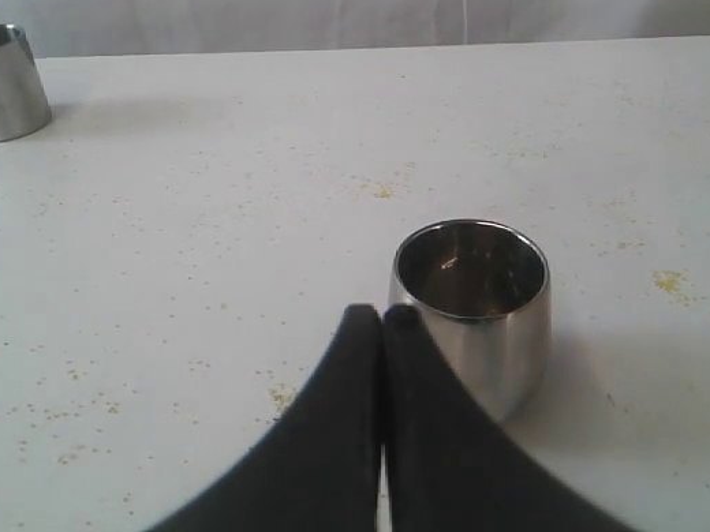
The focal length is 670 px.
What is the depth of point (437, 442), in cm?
7.5
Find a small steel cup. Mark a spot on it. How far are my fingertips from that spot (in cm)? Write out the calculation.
Where the fingertips would meet: at (382, 354), depth ≈ 12.0 cm
Small steel cup: at (475, 278), depth ≈ 32.9 cm
Ahead = object depth - fingertip depth = 32.9 - 12.0 = 20.9 cm
Right of the fingertips ≈ 4.9 cm
Down from the fingertips ≈ 1.9 cm
Distance = √(ahead² + right² + down²) = √(20.9² + 4.9² + 1.9²) = 21.6 cm
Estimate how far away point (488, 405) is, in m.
0.293
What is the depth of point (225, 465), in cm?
29.4
